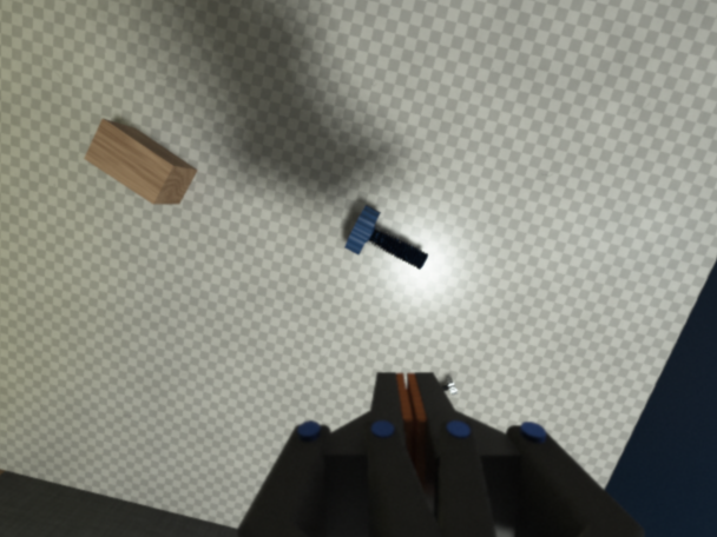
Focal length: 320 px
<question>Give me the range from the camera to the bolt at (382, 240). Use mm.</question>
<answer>~312 millimetres.</answer>
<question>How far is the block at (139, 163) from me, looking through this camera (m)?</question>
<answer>~0.302 metres.</answer>
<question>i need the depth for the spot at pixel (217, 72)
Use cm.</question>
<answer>~31.8 centimetres.</answer>
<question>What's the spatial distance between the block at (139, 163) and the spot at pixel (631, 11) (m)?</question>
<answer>~0.473 metres.</answer>
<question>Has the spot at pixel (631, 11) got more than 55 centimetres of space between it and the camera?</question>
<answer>No.</answer>
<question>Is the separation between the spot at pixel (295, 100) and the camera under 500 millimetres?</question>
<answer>Yes.</answer>
